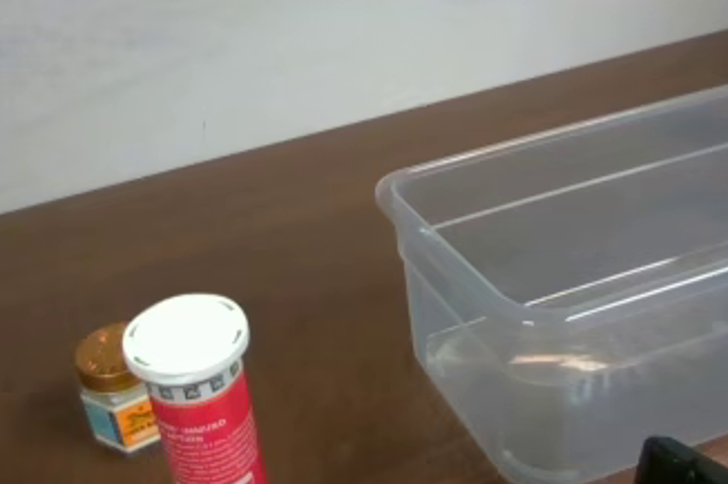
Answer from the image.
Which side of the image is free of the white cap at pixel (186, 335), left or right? right
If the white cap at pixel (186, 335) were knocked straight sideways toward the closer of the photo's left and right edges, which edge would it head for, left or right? left
